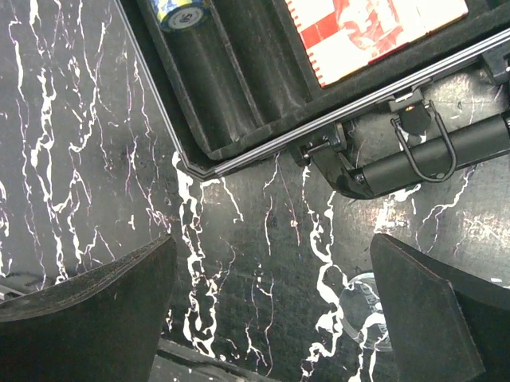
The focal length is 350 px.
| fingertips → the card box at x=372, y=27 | 14.4 centimeters |
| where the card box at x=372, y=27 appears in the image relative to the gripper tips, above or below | above |
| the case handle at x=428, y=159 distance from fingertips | 12.6 centimeters |
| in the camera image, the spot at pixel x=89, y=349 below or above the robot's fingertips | below |
